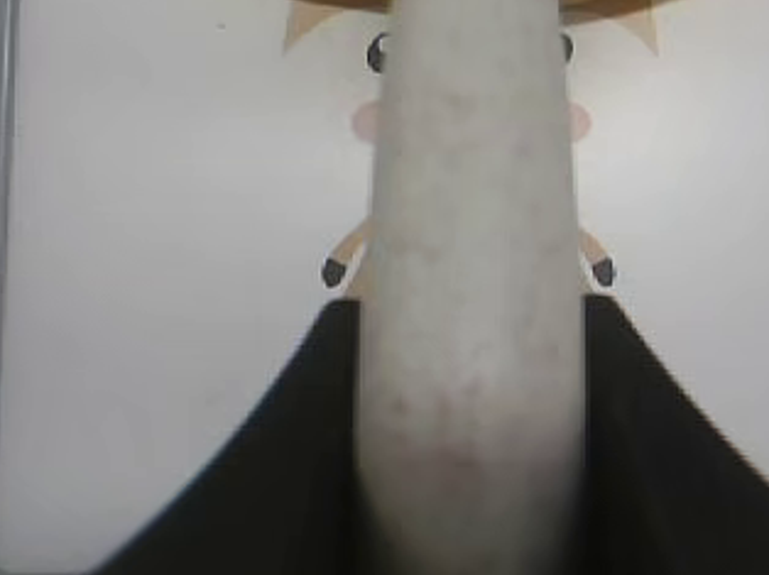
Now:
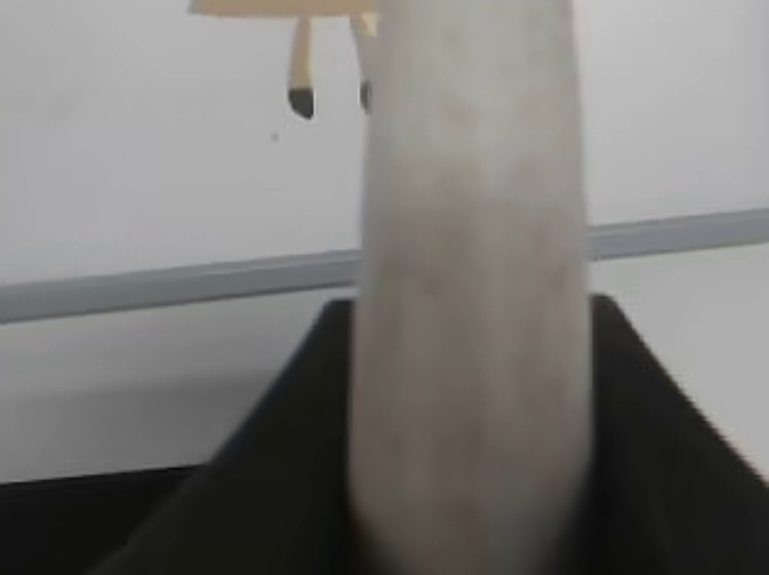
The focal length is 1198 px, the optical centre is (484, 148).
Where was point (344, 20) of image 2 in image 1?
hidden
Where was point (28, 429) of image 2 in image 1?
out of view
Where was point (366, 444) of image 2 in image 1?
on the gripper
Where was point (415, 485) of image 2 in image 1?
moved
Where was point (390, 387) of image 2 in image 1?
moved
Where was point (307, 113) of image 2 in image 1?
hidden
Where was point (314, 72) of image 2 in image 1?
hidden
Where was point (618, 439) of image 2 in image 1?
on the gripper
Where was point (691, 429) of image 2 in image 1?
on the gripper
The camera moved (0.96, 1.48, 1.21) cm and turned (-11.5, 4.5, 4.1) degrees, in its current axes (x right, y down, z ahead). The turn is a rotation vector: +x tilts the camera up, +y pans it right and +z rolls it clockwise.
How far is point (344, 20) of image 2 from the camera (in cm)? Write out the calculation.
Same point in image 1: hidden, so can't triangulate
Estimated depth: about 26.4 cm
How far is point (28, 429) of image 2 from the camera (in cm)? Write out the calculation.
Same point in image 1: out of view, so can't triangulate
Estimated depth: about 26.9 cm
